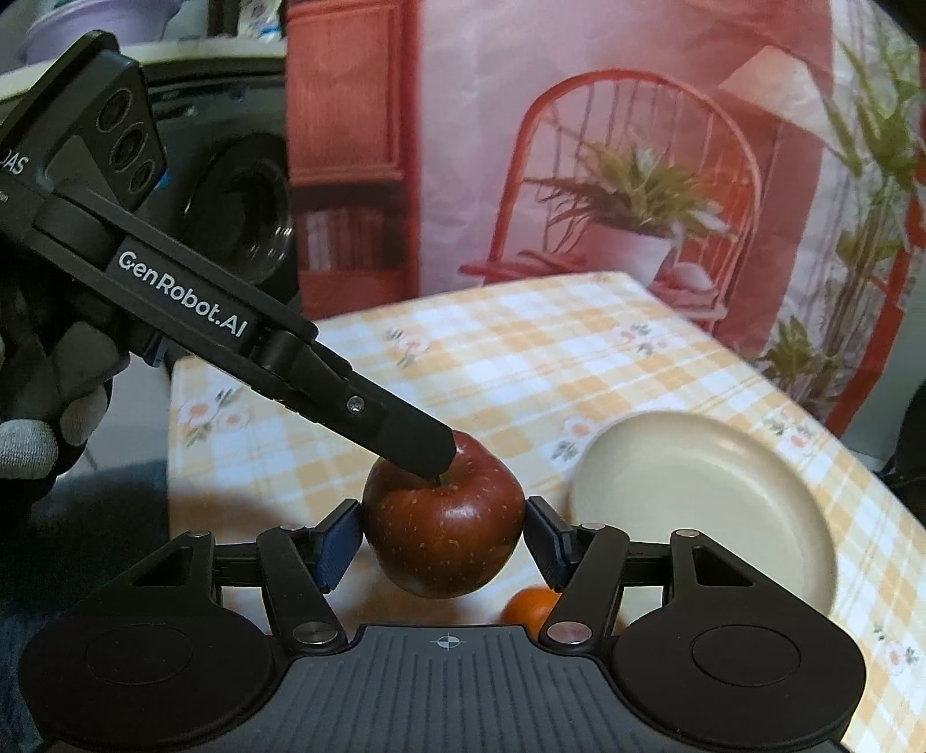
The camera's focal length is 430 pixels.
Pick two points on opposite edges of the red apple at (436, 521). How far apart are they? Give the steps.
Physical size: about 5.2 cm
Edge pixels: (370, 545), (522, 490)
Size in pixels = sqrt((522 - 370)^2 + (545 - 490)^2) = 162 px
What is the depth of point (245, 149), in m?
0.79
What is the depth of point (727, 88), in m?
0.39
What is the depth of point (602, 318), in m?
0.45
